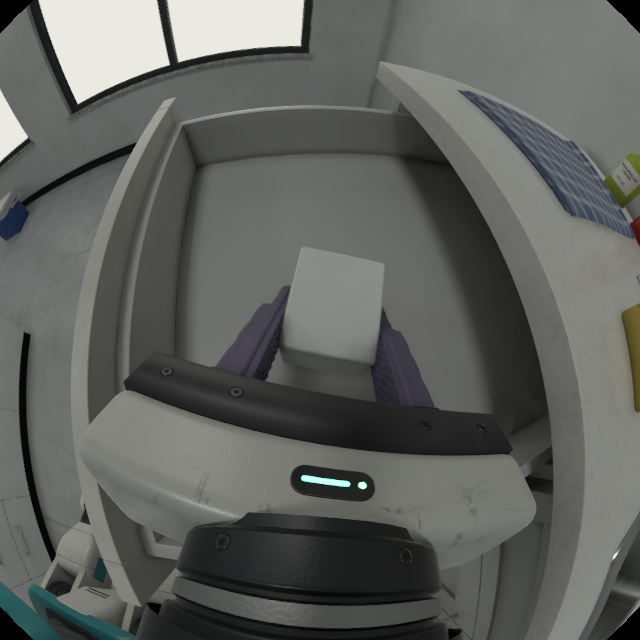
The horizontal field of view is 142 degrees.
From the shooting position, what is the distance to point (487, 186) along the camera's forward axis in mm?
150

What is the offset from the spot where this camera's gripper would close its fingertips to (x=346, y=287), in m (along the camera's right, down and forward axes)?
(0.008, -0.011, -0.047)

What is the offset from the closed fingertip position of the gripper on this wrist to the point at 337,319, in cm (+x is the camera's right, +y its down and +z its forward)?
(0.2, 0.9, -5.4)

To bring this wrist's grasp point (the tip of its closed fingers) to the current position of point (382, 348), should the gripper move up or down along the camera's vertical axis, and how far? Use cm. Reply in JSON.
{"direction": "down", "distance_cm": 2.5}

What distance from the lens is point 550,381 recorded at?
4.63 inches

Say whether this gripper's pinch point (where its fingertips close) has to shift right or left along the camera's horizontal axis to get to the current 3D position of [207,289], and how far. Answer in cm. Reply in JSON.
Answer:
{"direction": "left", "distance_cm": 12.3}

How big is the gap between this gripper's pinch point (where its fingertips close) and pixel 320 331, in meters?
0.06

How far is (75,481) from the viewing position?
26.66 inches

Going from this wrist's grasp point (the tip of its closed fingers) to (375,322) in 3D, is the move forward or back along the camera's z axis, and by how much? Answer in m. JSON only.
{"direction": "back", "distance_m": 0.053}

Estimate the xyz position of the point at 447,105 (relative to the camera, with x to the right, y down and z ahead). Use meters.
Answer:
(0.136, -0.228, 0.184)

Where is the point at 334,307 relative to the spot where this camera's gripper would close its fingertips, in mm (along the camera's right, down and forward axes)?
(0, 2, -52)

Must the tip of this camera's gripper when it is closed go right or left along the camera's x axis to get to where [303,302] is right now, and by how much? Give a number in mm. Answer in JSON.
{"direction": "left", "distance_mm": 19}

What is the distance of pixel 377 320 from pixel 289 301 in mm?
55

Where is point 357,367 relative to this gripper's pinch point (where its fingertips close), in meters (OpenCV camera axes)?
(0.016, 0.040, -0.044)

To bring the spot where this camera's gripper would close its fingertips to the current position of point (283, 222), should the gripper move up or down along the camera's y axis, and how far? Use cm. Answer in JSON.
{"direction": "up", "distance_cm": 10.2}

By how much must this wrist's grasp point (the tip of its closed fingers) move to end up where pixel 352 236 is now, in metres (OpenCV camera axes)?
(0.028, -0.085, 0.073)

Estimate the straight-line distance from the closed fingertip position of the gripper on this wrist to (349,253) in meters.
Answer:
0.09

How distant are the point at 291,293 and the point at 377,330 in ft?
0.19

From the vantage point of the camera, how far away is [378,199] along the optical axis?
306mm

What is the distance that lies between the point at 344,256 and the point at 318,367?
8.3cm
